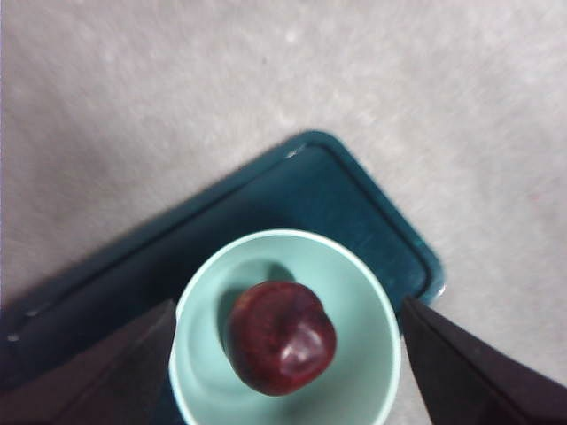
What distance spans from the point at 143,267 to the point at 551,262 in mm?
329

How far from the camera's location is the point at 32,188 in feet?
0.848

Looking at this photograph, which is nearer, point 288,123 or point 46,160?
point 46,160

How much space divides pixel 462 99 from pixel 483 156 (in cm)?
6.1

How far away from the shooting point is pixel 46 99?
282 mm

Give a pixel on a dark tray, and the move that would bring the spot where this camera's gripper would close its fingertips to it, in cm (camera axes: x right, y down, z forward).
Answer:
(337, 196), offset (3.5, -4.3, 18.8)

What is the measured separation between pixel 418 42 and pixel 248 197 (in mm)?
250

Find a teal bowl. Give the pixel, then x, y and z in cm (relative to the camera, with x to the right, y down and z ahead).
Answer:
(372, 355), at (4.7, 8.2, 23.2)

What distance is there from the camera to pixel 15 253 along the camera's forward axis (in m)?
0.242

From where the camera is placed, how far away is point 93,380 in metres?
0.080

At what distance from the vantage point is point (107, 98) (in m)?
0.295

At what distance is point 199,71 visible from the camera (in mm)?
324

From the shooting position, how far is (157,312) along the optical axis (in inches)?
4.41

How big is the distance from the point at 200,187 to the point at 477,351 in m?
0.231

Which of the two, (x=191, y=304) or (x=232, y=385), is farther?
(x=232, y=385)

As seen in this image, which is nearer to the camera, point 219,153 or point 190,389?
point 190,389

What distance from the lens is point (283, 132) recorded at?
32.3cm

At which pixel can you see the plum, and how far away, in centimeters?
(281,336), 21.1 centimeters

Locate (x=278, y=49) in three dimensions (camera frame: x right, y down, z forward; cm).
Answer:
(-1.0, -14.4, 35.3)

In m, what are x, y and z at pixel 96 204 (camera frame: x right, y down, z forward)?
(-0.127, -0.006, 0.265)
